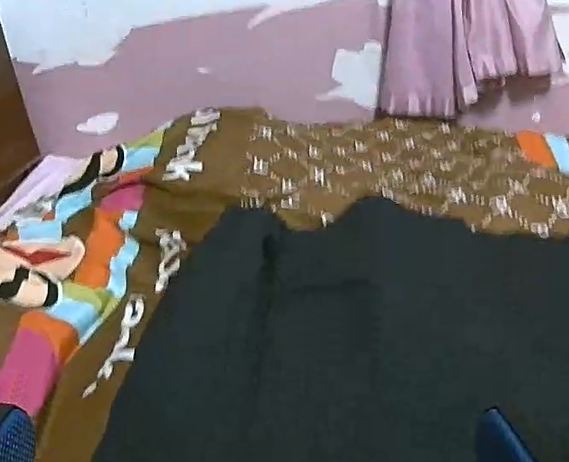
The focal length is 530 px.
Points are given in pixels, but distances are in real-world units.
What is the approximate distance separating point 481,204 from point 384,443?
0.51m

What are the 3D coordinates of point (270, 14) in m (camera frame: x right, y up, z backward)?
(-0.029, 0.545, -1.242)

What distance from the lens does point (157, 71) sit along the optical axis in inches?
51.32

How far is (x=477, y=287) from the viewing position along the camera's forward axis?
0.40 metres

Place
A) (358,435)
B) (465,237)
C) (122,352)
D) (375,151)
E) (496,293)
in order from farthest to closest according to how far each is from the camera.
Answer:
(375,151)
(122,352)
(465,237)
(496,293)
(358,435)

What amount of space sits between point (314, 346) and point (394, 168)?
0.73 metres

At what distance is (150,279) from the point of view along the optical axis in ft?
2.40

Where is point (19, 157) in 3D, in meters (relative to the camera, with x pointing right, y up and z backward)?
(-0.687, 0.198, -1.239)

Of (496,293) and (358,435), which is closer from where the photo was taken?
(358,435)

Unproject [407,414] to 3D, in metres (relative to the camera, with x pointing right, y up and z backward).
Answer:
(0.080, -0.116, -0.316)

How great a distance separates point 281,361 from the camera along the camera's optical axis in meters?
0.34

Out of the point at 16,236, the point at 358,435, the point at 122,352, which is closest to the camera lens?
the point at 358,435

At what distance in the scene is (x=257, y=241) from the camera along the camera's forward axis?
0.46 metres

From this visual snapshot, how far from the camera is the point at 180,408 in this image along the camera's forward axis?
0.32m

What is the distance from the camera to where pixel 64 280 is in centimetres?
71.1

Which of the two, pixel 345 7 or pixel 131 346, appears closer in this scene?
pixel 131 346

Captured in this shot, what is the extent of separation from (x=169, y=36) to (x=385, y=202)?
988mm

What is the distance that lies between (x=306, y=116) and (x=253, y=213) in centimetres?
88.3

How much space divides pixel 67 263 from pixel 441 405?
617mm

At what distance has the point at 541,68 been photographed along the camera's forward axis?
3.881 ft

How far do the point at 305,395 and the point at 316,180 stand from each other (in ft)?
2.13

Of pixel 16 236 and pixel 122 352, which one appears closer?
pixel 122 352

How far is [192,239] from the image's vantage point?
76.9 centimetres
